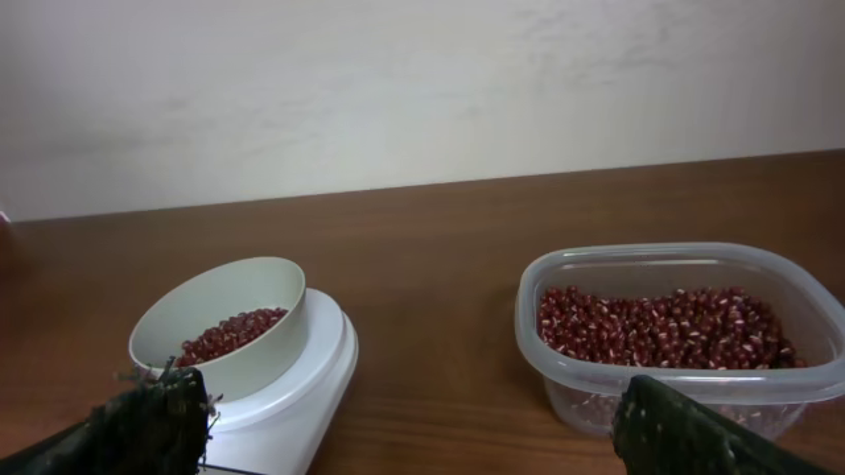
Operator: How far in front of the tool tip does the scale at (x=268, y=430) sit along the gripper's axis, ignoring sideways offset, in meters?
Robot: The approach depth from the fingertips to the scale at (x=268, y=430) is about 0.127m.
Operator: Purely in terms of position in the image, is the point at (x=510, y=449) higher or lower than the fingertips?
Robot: In the image, the point at (x=510, y=449) appears lower than the fingertips.
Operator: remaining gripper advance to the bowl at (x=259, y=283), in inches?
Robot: The fingertips would come level with the bowl at (x=259, y=283) after a forward move of 9.1in.
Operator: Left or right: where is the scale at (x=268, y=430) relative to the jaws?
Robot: For alignment with the scale at (x=268, y=430), the direction of travel is left.
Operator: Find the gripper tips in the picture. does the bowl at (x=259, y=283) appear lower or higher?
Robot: The bowl at (x=259, y=283) is higher in the picture.
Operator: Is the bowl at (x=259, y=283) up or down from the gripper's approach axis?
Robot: For pointing at the bowl at (x=259, y=283), the required vertical shift in the gripper's frame is down.
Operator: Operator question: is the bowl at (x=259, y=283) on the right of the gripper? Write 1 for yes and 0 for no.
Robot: 0
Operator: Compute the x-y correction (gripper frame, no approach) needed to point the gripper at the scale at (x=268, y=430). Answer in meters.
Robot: To line the gripper up with the scale at (x=268, y=430) in its own frame, it should move 0.098m to the left and 0.159m down.
